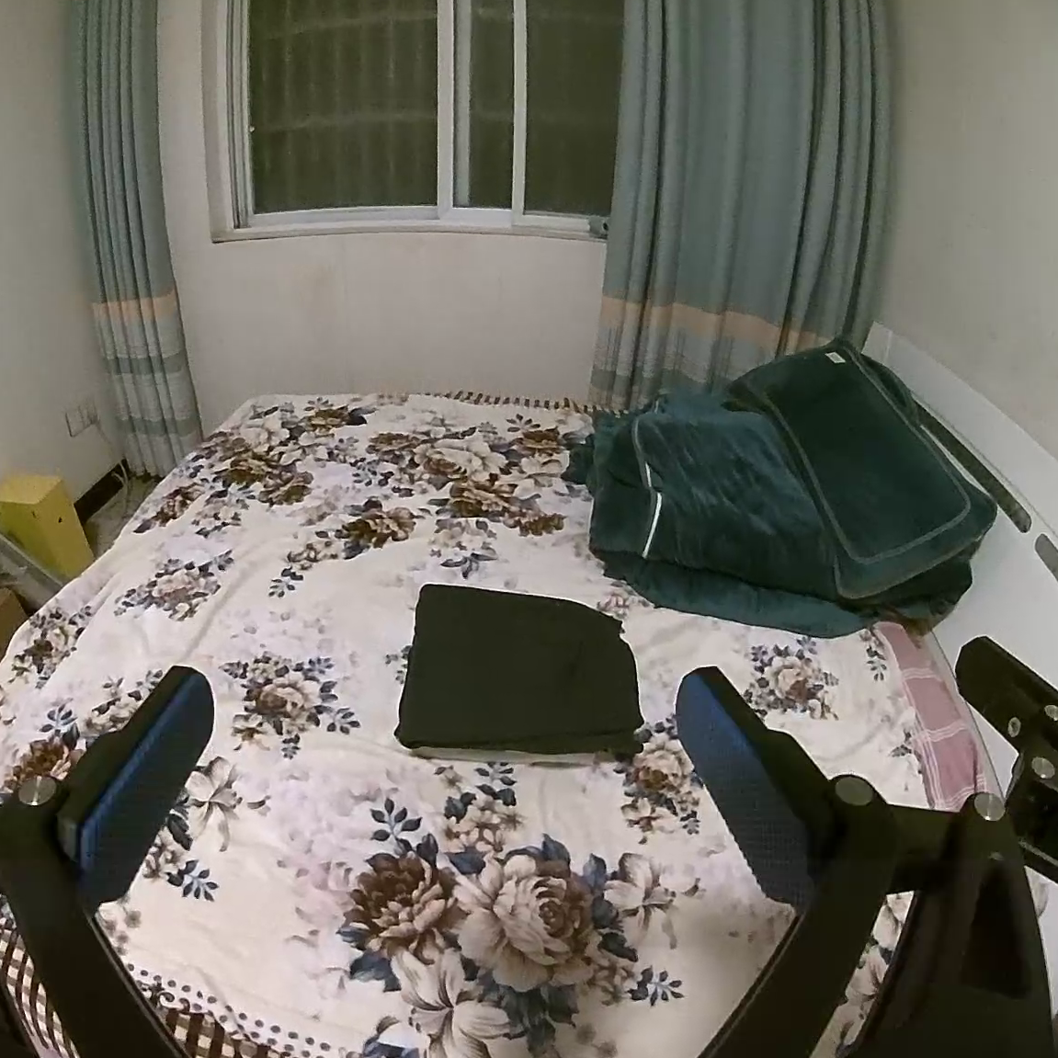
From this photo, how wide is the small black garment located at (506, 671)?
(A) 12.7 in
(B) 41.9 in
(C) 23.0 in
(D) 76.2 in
A
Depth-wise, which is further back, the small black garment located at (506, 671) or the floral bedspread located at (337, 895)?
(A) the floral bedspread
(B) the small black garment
B
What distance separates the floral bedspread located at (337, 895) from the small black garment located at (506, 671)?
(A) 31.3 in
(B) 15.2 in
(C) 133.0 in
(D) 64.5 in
B
